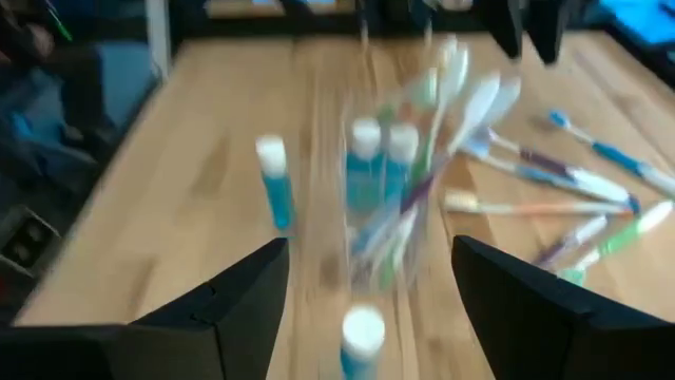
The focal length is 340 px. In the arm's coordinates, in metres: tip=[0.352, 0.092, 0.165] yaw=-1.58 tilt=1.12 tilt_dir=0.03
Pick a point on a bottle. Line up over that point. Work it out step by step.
Bottle: pixel (362, 337)
Where the gripper would land: (376, 342)
Offset right in the image: about -0.007 m
Offset up in the image: about 0.002 m
Image right, in the arm's axes = (cos(yaw), sin(yaw)) = (cos(-1.58), sin(-1.58)) = (-0.009, -1.000)
Image up, in the arm's axes = (-sin(yaw), cos(yaw)) = (1.000, -0.009)
Move = offset right * image right + offset up * image up = -0.007 * (-0.009, -1.000) + 0.002 * (1.000, -0.009) = (0.002, 0.007) m
New position = tip + move = (0.352, 0.092) + (0.002, 0.007) = (0.354, 0.099) m
Length of the move = sqrt(0.002^2 + 0.007^2) = 0.007 m
Lined up to begin with (within 0.02 m)? 0.007 < 0.02, so yes
